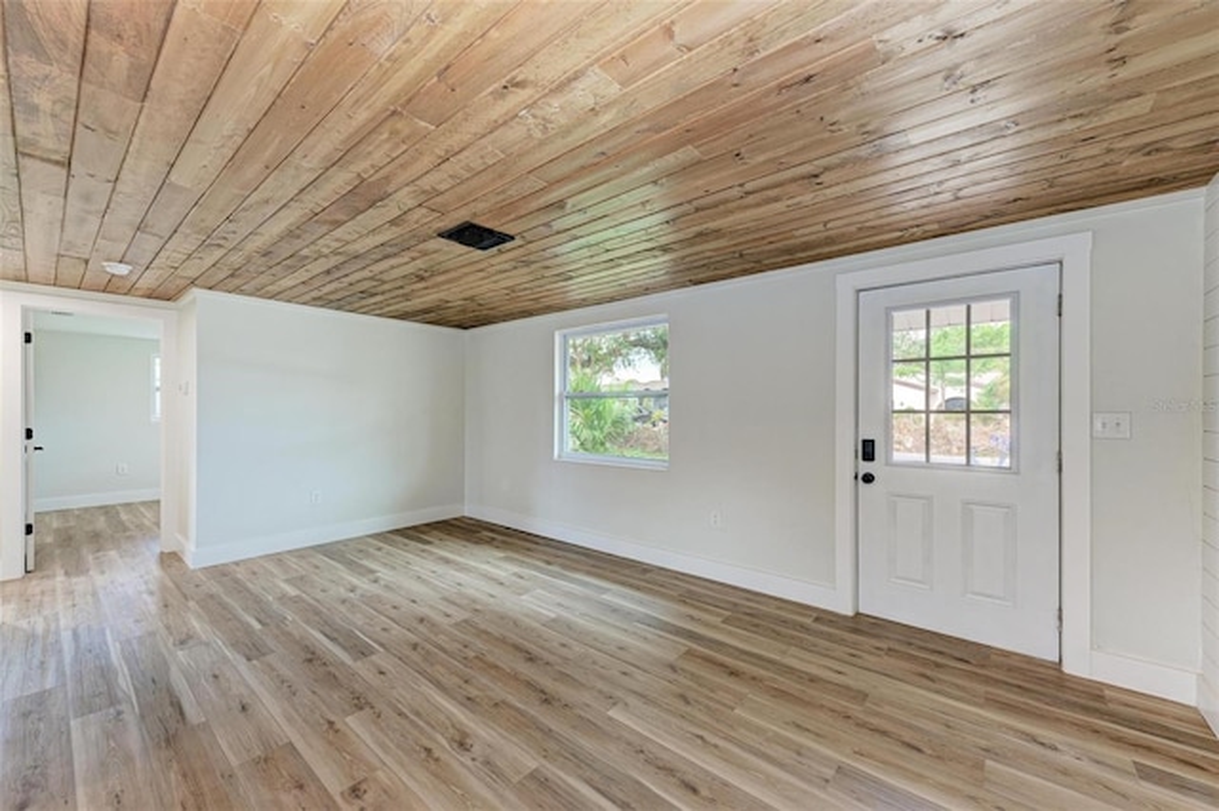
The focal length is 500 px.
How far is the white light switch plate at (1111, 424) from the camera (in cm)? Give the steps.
Opposite edges: (1092, 425), (1131, 425)
True size ≈ 18.1 cm
Size in the image = 1131 − 1092 = 39 px
Depth = focal length × true size ÷ size in the image = 500 × 18.1 ÷ 39 = 232.1 cm
